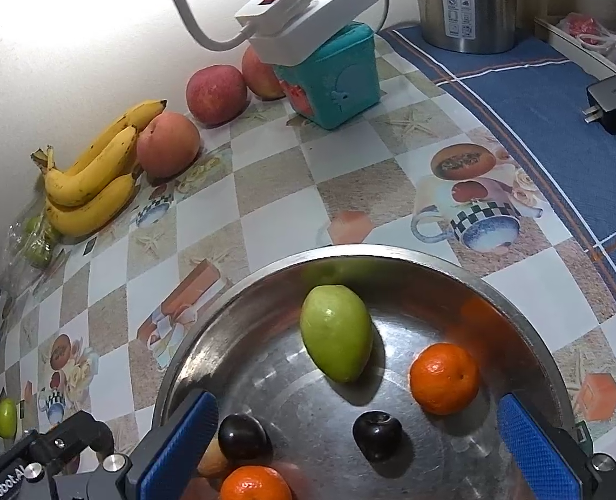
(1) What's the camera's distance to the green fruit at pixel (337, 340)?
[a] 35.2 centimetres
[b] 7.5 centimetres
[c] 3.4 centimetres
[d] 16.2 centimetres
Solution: d
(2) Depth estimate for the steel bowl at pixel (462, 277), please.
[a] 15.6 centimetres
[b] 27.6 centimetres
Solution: a
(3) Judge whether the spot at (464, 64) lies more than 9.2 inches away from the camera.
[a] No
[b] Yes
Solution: b
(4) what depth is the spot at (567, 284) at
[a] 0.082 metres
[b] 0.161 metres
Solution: b
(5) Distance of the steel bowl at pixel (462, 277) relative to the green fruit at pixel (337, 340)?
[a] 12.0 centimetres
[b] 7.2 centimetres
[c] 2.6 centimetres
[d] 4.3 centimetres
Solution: b
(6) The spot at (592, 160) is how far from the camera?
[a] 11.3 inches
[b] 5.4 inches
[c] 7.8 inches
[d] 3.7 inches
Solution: c
